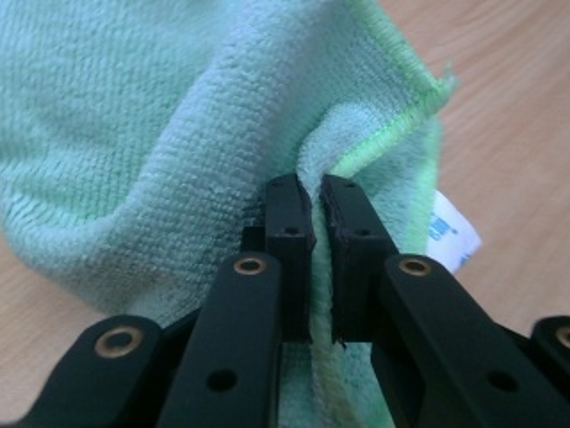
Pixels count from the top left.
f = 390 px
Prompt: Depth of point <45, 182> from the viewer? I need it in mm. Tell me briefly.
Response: From the lens, point <45, 182> is about 102 millimeters away.

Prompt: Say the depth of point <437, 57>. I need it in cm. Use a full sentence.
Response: Seen from the camera, point <437, 57> lies at a depth of 16.2 centimeters.

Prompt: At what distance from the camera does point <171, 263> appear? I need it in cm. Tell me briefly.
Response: Point <171, 263> has a depth from the camera of 9.6 centimeters.

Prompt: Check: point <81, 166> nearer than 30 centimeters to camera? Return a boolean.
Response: True

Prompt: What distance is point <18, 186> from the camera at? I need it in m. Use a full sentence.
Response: From the viewpoint of this photo, point <18, 186> is 0.101 meters away.

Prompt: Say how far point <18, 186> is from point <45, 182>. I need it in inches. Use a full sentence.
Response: The actual distance between point <18, 186> and point <45, 182> is close to 0.3 inches.

